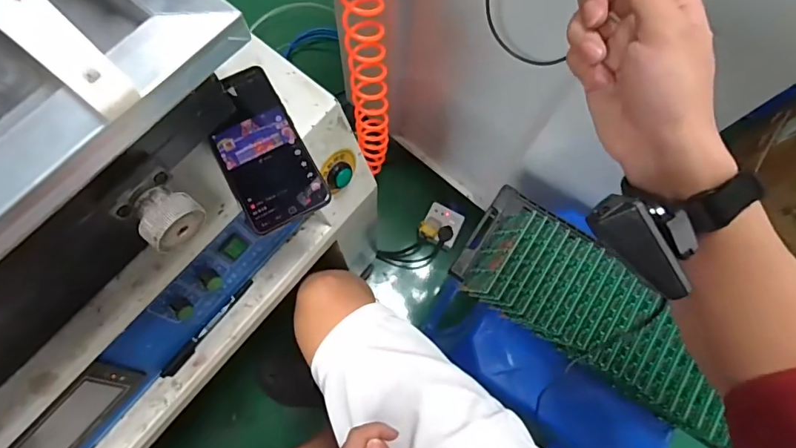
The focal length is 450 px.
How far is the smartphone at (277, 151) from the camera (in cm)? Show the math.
Opposite edges: (220, 80), (296, 219)
Real size parallel to the image plane ≈ 15.1 cm
Apparent size = sqrt((296 - 220)^2 + (219 - 80)^2) = 158 px
Distance from the camera = focal length * real size / apparent size = 450 * 15.1 / 158 = 43.0 cm
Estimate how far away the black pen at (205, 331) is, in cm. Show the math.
Opposite edges: (251, 280), (164, 377)
Real size parallel to the image plane ≈ 15.1 cm
Apparent size = sqrt((251 - 164)^2 + (377 - 280)^2) = 130 px
Distance from the camera = focal length * real size / apparent size = 450 * 15.1 / 130 = 52.3 cm
